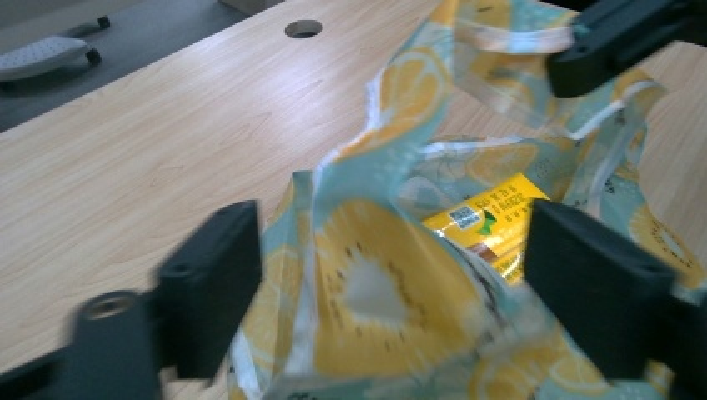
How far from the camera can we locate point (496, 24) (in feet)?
0.435

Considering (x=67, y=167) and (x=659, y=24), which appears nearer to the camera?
(x=659, y=24)

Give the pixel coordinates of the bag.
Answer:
(376, 282)

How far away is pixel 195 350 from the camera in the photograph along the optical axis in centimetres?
6.7

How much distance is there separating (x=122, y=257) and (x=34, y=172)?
153 millimetres

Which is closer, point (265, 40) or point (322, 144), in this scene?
point (322, 144)

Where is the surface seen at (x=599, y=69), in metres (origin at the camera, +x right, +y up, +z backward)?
(0.089, 0.047, -0.130)

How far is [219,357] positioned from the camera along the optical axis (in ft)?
0.240

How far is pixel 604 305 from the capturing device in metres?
0.066

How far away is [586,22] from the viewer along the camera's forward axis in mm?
131

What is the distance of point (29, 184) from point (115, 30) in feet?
5.862

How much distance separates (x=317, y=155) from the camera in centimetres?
32.4

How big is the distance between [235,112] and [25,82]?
1.686 meters

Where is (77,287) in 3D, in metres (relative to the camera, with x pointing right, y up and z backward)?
(-0.197, -0.062, -0.255)

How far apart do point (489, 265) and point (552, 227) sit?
50mm

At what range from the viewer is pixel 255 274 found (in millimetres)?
91

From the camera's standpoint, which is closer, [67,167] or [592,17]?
[592,17]

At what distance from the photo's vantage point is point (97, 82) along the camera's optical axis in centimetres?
143.6
